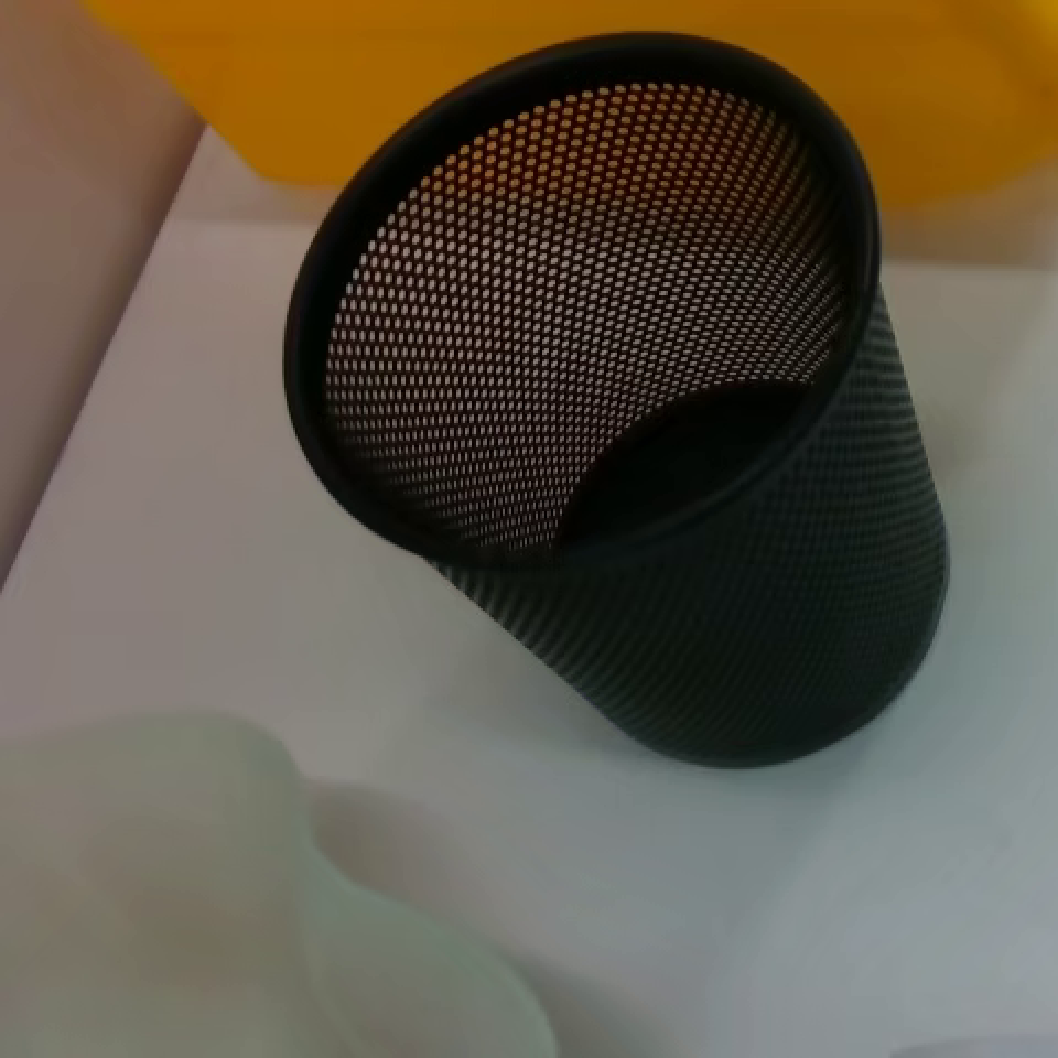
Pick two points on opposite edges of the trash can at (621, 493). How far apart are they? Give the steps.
True size ≈ 12.2 cm
Edge pixels: (529, 58), (678, 757)
Size in pixels = √((678 - 529)² + (757 - 58)²) = 715 px
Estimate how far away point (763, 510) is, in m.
0.169
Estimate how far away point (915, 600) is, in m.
0.233
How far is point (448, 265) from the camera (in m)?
0.217
